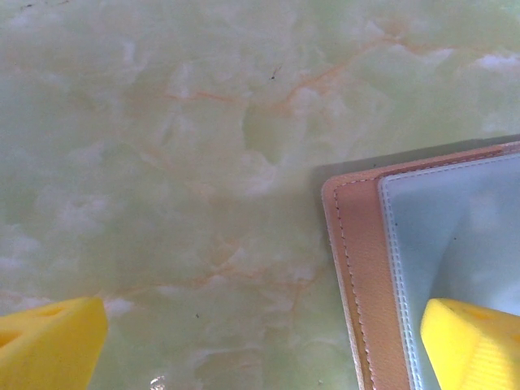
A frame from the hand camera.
### How much should the hand move up or down, in its own frame, to line up with the brown leatherette card holder at (351, 195)?
2.2 centimetres up

### How far to go forward till I'm level with the brown leatherette card holder at (351, 195)?
About 2.1 centimetres

### How far left or right of the fingertips is the brown leatherette card holder at (351, 195)?
2.8 centimetres right

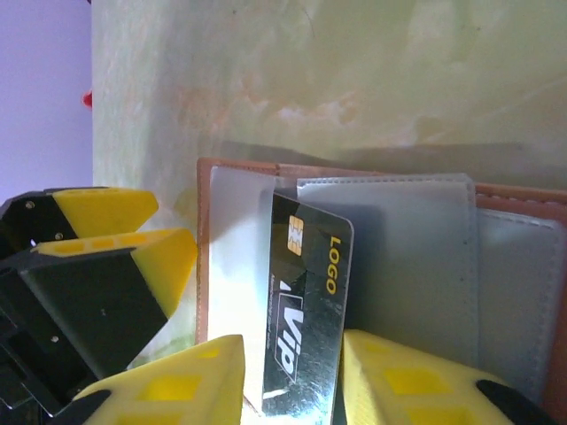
### How much should the hand move up or down, in its own frame, to line up with the black credit card at (312, 239)?
2.1 centimetres up

### How far to go forward till I'm level with the black credit card at (312, 239)?
About 2.3 centimetres

### How far left or right of the fingertips is the black credit card at (312, 239)?
0.6 centimetres right

